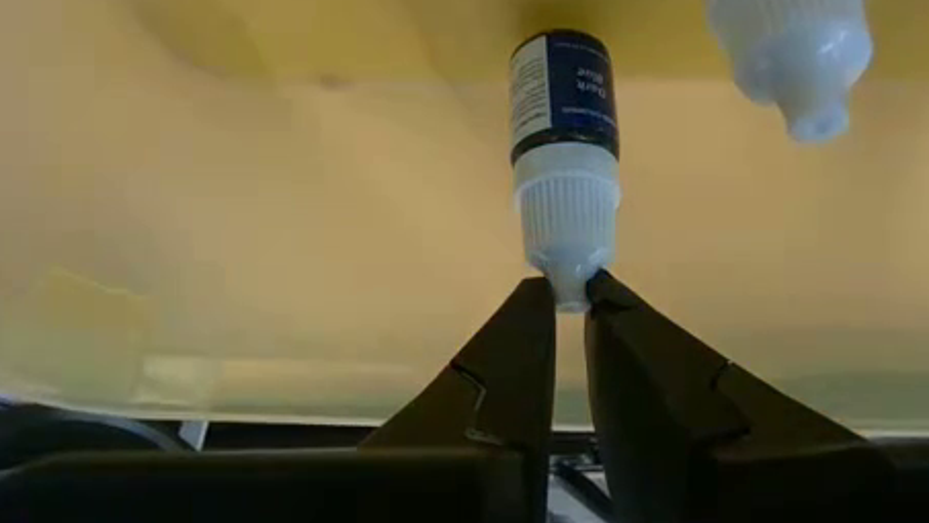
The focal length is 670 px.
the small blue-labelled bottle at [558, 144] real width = 17 mm
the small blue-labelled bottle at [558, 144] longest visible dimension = 47 mm
